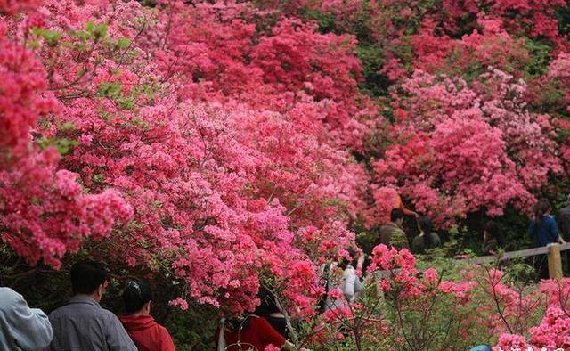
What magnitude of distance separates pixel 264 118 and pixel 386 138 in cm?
616

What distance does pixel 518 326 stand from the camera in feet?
23.7

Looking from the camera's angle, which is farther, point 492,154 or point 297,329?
point 492,154

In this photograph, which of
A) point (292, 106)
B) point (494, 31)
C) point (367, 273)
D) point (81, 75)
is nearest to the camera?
point (81, 75)

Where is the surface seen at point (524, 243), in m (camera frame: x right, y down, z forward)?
(3.67, 1.05, 15.77)

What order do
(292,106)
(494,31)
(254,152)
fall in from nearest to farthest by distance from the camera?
(254,152) → (292,106) → (494,31)

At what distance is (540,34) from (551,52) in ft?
1.92

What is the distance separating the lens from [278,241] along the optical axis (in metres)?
8.02

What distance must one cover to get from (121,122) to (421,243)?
764 centimetres

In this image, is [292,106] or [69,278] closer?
[69,278]

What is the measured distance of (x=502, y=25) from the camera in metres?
18.7

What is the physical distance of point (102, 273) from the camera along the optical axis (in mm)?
4797

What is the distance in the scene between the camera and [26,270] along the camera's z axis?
23.2 feet

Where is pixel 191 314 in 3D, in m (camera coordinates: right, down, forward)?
(-0.74, 1.09, 8.11)

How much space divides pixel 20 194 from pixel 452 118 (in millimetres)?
12866

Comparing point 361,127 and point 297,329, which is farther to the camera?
point 361,127

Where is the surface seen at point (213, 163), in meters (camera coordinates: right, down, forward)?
(-0.52, -0.09, 7.41)

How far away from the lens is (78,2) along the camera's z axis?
43.0 ft

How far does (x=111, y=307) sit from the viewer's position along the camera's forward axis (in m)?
7.47

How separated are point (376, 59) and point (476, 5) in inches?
88.3

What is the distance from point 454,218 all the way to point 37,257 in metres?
12.1

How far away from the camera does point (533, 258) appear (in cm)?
1188

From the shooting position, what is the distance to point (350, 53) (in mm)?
17812
